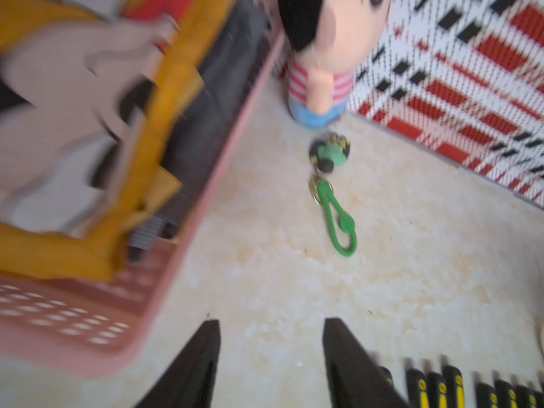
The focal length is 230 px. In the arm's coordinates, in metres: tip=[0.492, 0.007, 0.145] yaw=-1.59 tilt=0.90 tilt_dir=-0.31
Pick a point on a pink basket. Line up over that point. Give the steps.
Pink basket: pixel (66, 340)
Going straight down, the gripper lands at: (221, 313)
Error right in the image ≈ -0.088 m
Error up in the image ≈ -0.006 m
Image right, in the arm's axes = (cos(yaw), sin(yaw)) = (cos(-1.59), sin(-1.59)) = (-0.019, -1.000)
Image up, in the arm's axes = (-sin(yaw), cos(yaw)) = (1.000, -0.019)
Move = error right · image right + error up · image up = -0.088 · (-0.019, -1.000) + (-0.006) · (1.000, -0.019) = (-0.004, 0.088) m
Target = tip + move = (0.492, 0.007) + (-0.004, 0.088) = (0.488, 0.095) m
Length of the move = √((-0.004)² + 0.088²) = 0.088 m
Already lined up (within 0.02 m)? 0.088 ≥ 0.02, so no
